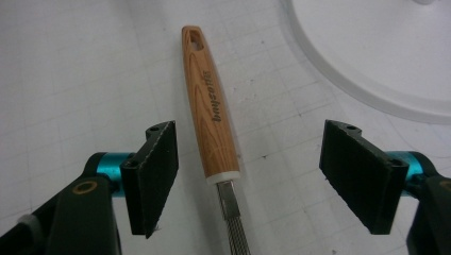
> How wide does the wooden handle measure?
21mm
